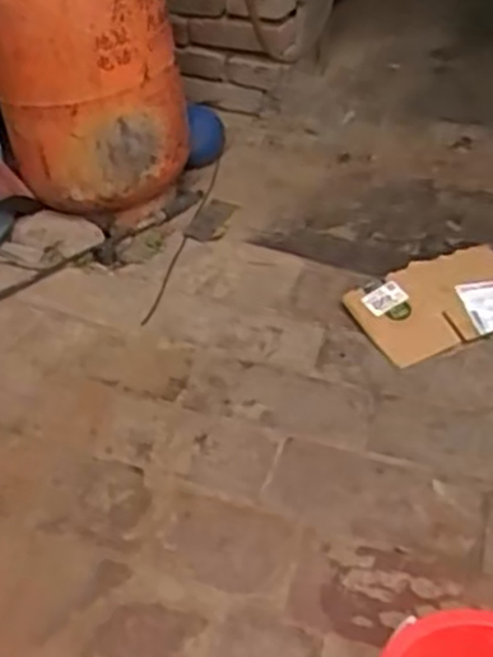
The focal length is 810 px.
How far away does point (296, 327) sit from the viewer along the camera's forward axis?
1.192 metres

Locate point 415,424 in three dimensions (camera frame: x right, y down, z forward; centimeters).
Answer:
(20.6, 11.6, 104.6)

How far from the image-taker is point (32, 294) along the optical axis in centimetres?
123.3

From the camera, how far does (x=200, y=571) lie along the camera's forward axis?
875 mm

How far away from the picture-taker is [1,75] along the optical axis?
121.1cm

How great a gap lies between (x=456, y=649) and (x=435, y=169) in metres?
0.960

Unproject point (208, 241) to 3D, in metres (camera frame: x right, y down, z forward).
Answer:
(-0.066, -0.148, 1.350)

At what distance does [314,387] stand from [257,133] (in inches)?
27.73

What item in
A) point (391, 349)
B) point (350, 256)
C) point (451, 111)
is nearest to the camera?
point (391, 349)

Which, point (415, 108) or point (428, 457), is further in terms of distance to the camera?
point (415, 108)

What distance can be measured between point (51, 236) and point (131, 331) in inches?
10.43

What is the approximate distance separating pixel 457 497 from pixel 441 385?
0.604 feet

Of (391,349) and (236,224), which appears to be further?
(236,224)

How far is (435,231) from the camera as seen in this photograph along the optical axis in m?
1.327

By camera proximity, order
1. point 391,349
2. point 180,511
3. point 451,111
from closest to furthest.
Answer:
point 180,511 → point 391,349 → point 451,111

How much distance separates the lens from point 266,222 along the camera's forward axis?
4.585 ft

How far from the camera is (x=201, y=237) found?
136.2 centimetres

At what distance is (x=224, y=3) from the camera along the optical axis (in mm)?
1508

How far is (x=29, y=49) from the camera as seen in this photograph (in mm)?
1126

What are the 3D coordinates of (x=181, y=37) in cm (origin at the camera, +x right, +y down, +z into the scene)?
(-13.4, -60.1, 161.9)

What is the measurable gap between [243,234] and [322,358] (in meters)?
0.337

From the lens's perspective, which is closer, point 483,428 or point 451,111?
point 483,428

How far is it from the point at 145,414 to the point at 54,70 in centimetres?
52.2
